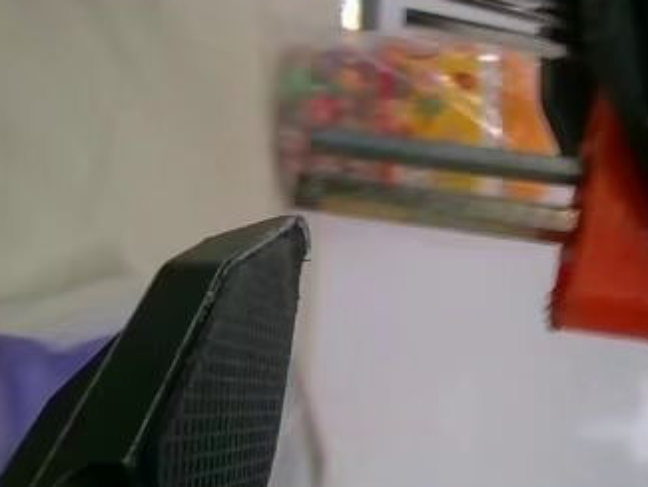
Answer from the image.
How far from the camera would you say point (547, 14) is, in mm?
The camera is 112mm from point (547, 14).
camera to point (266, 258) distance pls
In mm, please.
About 89mm from the camera.
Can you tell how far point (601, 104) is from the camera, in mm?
Close to 96mm.
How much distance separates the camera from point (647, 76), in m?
The camera is 0.089m from point (647, 76).
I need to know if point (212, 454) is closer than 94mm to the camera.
yes
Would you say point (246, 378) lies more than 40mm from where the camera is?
yes
